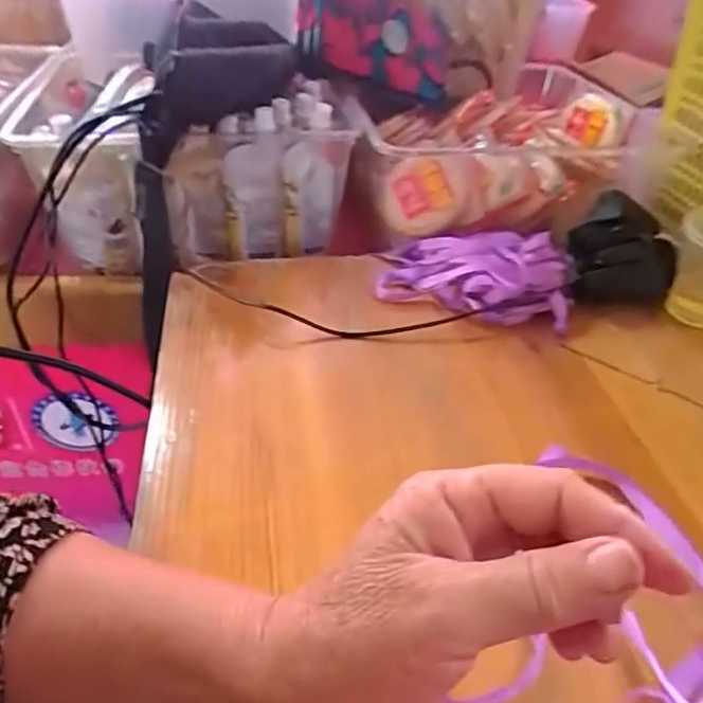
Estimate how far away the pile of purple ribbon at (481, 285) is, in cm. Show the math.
Opposite edges: (382, 256), (566, 282)
True size ~ 15.4 cm
Apparent size = sqrt((566 - 382)**2 + (282 - 256)**2) = 186 px
Focal length ~ 600 px
Depth = focal length * true size / apparent size = 600 * 15.4 / 186 = 49.7 cm
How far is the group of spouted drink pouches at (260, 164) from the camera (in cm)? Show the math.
Opposite edges: (165, 175), (346, 175)
True size ~ 17.6 cm
Apparent size = 346 - 165 = 181 px
Depth = focal length * true size / apparent size = 600 * 17.6 / 181 = 58.3 cm
